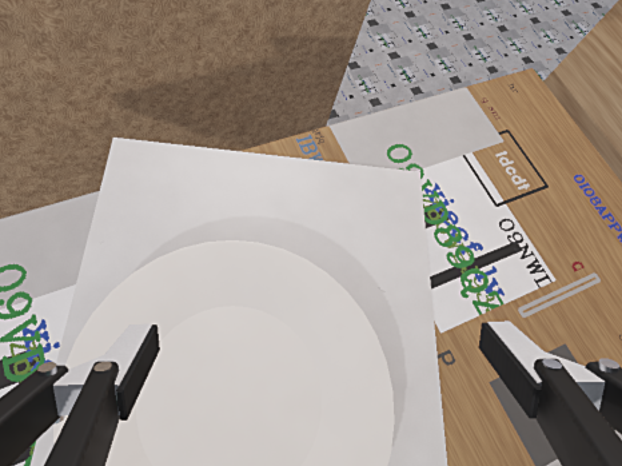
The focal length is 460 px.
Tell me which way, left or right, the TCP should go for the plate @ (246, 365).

Left.

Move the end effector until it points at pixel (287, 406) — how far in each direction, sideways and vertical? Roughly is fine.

1 cm left, 15 cm down.

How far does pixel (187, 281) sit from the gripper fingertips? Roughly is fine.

About 22 cm.

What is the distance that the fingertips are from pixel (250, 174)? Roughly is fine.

About 28 cm.

